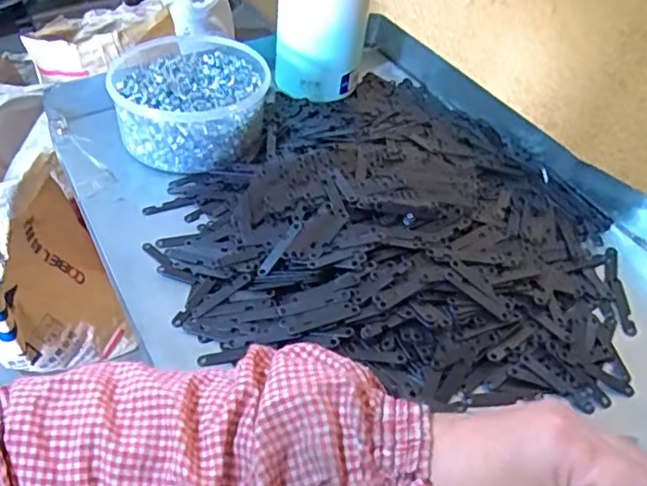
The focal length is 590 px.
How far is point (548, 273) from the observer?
468 millimetres

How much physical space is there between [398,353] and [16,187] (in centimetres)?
77.4

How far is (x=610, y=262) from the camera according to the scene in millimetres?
504

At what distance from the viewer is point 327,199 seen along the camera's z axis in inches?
18.83

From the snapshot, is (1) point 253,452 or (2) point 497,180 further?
(2) point 497,180

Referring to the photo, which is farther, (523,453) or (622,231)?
(622,231)

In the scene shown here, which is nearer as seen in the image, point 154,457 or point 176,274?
point 154,457

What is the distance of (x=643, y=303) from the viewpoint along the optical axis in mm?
478

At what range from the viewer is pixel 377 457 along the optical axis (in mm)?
286

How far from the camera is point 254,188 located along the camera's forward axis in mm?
505

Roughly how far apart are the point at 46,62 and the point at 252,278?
40.98 inches

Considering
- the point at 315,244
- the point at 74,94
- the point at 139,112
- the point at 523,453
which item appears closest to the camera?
the point at 523,453

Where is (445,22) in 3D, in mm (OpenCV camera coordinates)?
(320, -597, 1700)

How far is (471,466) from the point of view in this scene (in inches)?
10.88

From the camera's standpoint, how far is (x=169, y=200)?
51.9cm

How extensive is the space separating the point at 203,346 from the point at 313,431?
0.15 meters

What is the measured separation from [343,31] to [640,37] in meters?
0.94

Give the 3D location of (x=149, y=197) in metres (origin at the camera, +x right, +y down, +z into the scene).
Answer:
(-0.156, -0.041, 0.514)

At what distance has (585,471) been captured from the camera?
26.4cm

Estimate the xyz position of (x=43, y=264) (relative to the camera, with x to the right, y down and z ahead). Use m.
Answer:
(-0.622, 0.047, 1.237)

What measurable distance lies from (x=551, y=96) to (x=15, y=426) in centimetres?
146.5

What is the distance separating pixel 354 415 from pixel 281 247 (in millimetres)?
190

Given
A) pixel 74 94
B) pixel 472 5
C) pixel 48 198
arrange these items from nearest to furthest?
pixel 74 94 → pixel 48 198 → pixel 472 5
